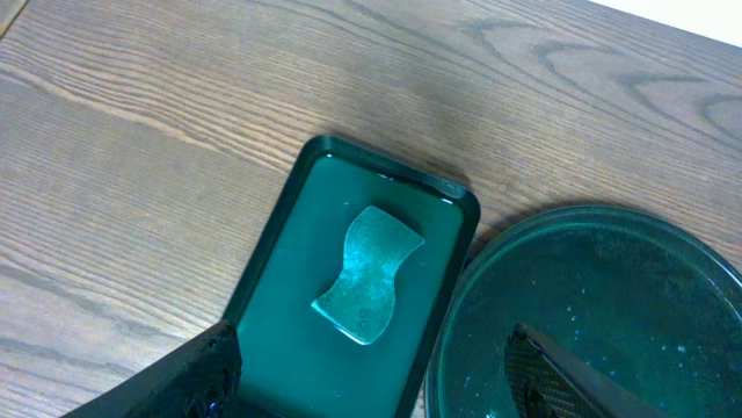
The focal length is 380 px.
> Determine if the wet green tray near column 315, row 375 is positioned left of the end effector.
yes
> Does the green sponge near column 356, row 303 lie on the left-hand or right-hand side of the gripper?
Easy: left.
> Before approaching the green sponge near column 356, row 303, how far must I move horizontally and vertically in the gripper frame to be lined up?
Move 16 mm left and 168 mm down.
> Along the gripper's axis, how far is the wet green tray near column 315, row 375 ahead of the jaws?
Something like 182 mm.
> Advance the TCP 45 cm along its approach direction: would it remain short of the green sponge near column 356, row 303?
no
